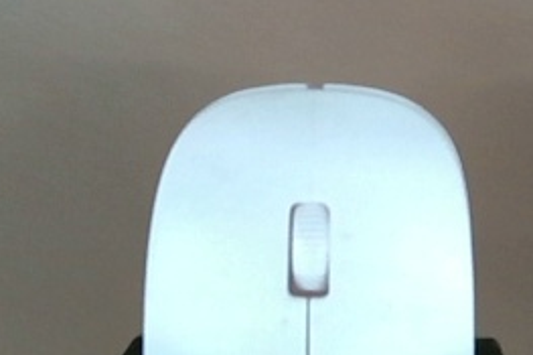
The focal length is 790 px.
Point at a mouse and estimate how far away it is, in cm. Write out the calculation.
Location: (309, 313)
Edges: (144, 332), (473, 332)
Apparent span = 473 − 144 = 329 px
True span ≈ 5.4 cm
Depth = focal length × true span ÷ apparent span = 790 × 5.4 ÷ 329 = 13.0 cm
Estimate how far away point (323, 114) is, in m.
0.13
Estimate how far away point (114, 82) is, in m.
0.27
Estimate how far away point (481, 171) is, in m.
0.27
